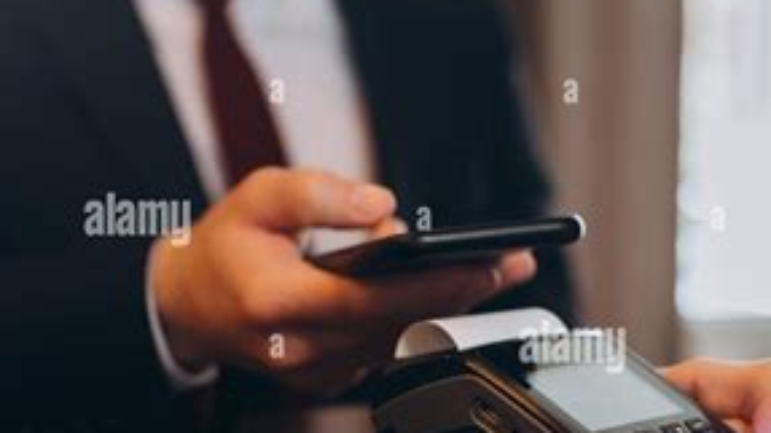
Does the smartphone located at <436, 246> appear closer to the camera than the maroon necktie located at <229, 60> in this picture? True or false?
True
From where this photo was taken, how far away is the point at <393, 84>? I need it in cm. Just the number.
177
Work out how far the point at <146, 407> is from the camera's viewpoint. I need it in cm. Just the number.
115
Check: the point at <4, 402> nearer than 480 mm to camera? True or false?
False
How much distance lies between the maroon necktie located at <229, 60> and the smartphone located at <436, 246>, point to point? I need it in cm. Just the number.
72
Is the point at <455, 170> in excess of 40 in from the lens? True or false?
True
